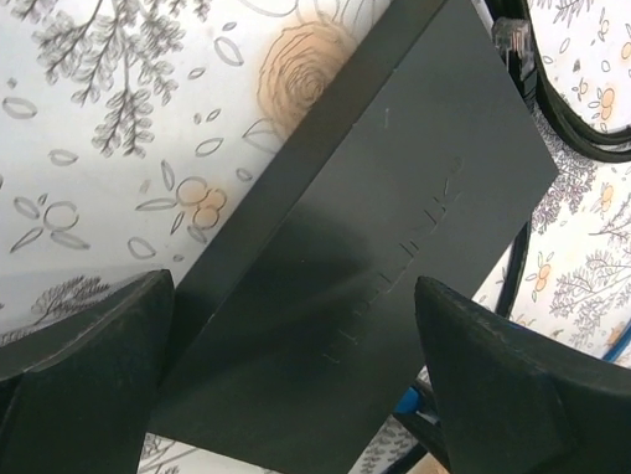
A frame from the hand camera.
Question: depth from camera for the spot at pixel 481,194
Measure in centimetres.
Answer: 17.7cm

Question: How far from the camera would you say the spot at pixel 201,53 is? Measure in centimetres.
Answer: 13.3cm

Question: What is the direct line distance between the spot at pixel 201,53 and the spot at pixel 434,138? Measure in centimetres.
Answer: 7.6cm

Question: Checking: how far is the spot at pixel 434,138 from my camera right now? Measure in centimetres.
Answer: 15.6cm

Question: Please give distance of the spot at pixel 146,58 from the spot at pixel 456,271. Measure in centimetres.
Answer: 12.9cm

